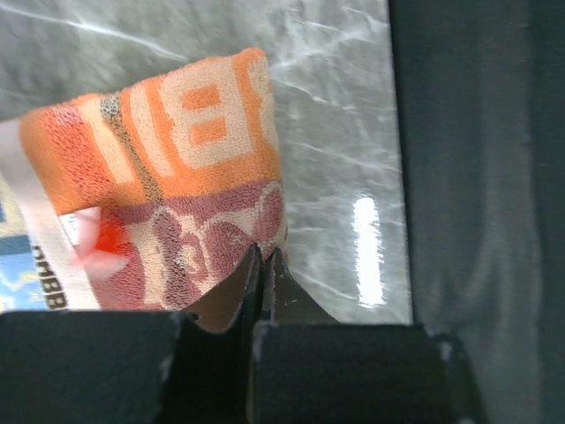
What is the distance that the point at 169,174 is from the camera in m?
0.158

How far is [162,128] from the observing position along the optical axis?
5.97 inches

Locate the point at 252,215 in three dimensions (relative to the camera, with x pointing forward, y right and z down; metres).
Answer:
(0.158, -0.013, 0.001)

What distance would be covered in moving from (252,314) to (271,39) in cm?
14.6

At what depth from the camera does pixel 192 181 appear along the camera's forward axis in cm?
15.8

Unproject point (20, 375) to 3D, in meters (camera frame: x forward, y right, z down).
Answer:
(0.030, -0.023, 0.014)

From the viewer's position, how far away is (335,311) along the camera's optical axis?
19.2 centimetres

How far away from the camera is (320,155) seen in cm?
18.1

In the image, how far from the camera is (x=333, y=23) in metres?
0.172

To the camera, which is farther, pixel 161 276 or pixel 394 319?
pixel 394 319

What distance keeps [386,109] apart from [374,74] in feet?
0.060

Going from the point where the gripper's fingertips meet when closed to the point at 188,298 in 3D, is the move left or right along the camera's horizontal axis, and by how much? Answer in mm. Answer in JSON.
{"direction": "left", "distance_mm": 39}

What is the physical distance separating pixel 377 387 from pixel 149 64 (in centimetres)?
19.0

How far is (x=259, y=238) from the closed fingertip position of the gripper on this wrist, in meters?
0.011

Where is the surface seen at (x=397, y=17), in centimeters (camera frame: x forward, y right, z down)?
(17.0, 5.8, -9.8)

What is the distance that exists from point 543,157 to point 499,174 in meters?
0.023

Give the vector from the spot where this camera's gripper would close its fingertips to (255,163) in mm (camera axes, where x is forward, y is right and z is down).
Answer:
(6, -6, -40)

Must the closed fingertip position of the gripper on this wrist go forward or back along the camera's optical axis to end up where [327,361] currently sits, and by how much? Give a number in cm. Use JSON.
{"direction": "back", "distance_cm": 11.8}

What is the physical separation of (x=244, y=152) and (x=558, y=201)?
16.2cm

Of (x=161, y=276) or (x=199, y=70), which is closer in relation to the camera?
(x=199, y=70)

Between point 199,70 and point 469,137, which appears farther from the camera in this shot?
point 469,137

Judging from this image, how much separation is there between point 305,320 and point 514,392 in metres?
0.187

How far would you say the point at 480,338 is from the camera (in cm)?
18.9

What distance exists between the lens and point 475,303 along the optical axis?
0.611ft

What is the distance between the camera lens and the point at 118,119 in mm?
153
